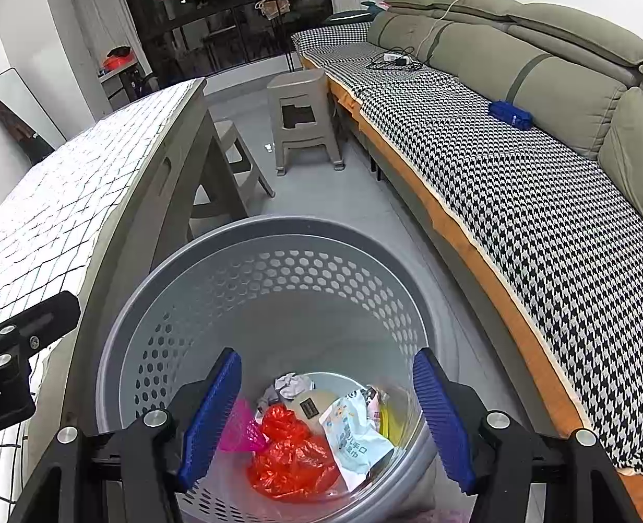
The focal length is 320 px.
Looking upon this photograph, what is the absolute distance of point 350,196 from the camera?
4.872 feet

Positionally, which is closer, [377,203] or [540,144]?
[540,144]

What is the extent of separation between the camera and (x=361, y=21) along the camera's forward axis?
2.233 meters

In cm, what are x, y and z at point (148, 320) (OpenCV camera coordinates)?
(-15.6, 5.1, 25.5)

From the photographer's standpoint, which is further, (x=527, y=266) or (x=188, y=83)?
(x=188, y=83)

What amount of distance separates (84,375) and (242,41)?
12.474ft

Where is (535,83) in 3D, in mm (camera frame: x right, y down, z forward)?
(775, -670, 848)

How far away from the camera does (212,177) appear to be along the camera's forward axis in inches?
41.96

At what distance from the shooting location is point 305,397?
0.389 metres

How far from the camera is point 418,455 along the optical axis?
5.28 inches

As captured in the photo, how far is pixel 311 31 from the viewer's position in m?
2.204

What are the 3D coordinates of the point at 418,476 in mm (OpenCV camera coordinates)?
(49, 106, 129)

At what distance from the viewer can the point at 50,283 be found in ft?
0.843

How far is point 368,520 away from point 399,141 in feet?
3.244

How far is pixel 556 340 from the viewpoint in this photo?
432 mm

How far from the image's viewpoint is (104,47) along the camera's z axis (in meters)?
2.251

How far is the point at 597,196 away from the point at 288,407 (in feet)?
2.970

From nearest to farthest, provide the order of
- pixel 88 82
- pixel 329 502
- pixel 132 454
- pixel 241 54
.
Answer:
pixel 132 454 → pixel 329 502 → pixel 88 82 → pixel 241 54

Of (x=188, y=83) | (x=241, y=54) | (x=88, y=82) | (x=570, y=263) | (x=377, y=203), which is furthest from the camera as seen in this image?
(x=241, y=54)

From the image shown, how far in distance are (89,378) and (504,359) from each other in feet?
2.573

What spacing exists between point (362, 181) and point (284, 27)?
266.5 centimetres

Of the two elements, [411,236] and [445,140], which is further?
[411,236]

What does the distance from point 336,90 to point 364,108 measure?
399 mm
